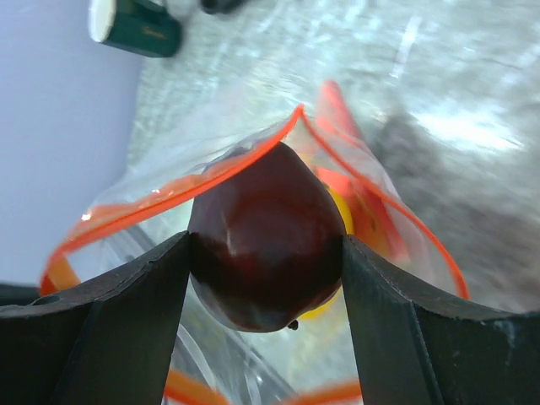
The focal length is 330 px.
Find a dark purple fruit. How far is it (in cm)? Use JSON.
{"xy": [266, 237], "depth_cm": 13.0}
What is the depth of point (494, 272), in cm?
23.8
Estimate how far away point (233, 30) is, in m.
0.437
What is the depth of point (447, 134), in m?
0.259
